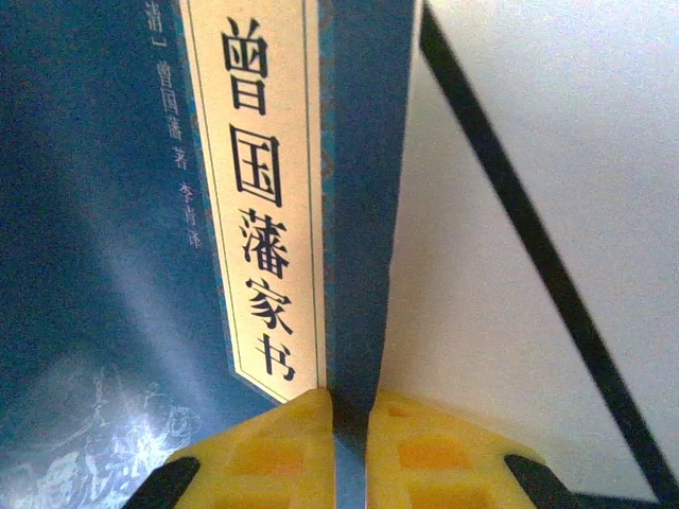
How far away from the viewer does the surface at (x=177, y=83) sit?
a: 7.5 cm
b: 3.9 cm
a
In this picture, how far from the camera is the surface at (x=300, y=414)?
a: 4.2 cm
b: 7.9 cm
b
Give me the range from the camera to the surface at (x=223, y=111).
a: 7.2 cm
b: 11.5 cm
a
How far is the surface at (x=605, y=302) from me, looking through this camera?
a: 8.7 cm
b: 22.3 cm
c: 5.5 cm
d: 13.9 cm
c
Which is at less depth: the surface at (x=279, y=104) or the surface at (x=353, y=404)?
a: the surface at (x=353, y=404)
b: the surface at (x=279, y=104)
b
